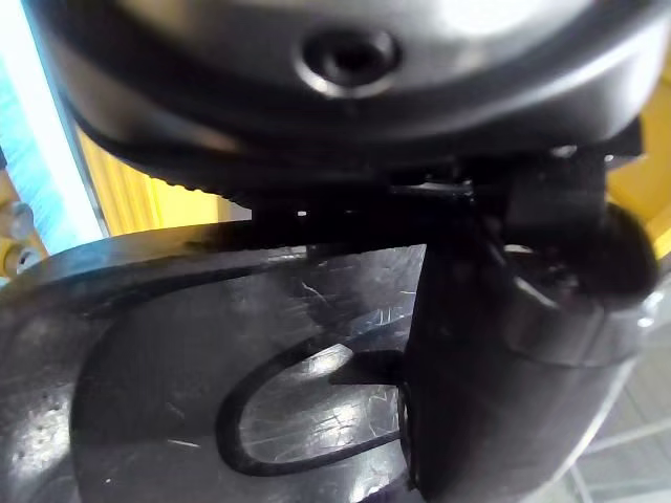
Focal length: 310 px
distance between the point at x=250, y=148 and the point at x=80, y=467 (cm): 8
the point at x=151, y=262 camera depth (cm): 6
the point at x=250, y=148 z-depth (cm): 5
the point at x=80, y=467 depth estimate (cm): 7
